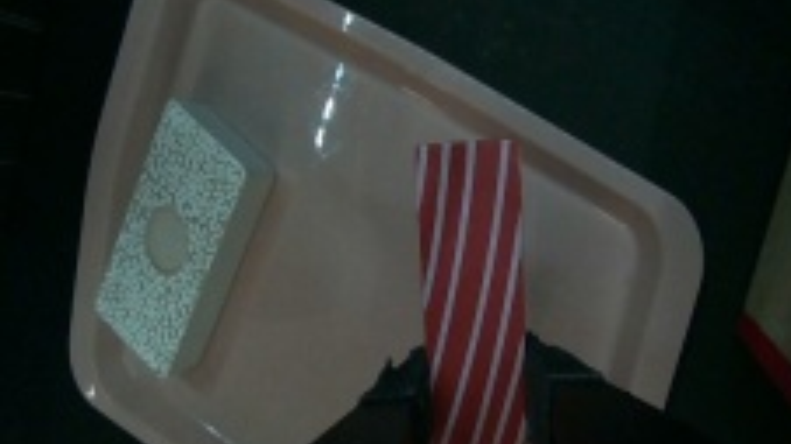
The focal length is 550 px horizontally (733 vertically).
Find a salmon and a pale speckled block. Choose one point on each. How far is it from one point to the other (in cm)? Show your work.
Salmon: pixel (467, 326), depth ≈ 13.2 cm
Pale speckled block: pixel (176, 222), depth ≈ 19.6 cm
Offset across the image ≈ 10.5 cm
Depth offset = 19.6 − 13.2 = 6.4 cm
Straight-line distance = √(offset across the image² + depth offset²) = √(10.5² + 6.4²) = 12.3 cm
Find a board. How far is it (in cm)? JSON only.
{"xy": [281, 71], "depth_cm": 20.6}
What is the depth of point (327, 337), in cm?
21.1
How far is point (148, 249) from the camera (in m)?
0.199
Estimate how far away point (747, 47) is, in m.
0.173
